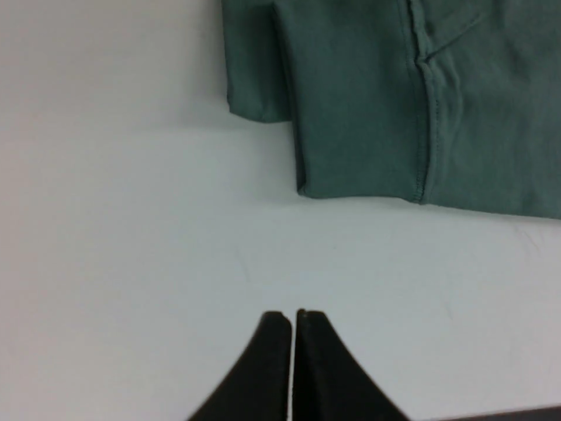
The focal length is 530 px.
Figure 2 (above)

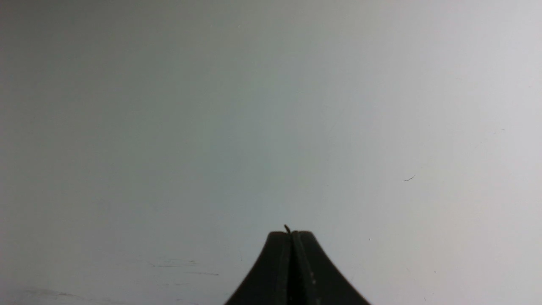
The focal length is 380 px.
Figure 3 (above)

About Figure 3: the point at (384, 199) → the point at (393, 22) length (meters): 0.347
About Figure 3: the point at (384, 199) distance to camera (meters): 0.776
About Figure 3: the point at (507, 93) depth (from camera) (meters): 0.728
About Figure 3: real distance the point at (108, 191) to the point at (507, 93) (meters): 0.857
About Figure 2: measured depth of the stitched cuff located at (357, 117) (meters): 0.223
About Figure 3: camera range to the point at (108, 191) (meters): 0.879
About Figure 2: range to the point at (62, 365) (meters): 0.223
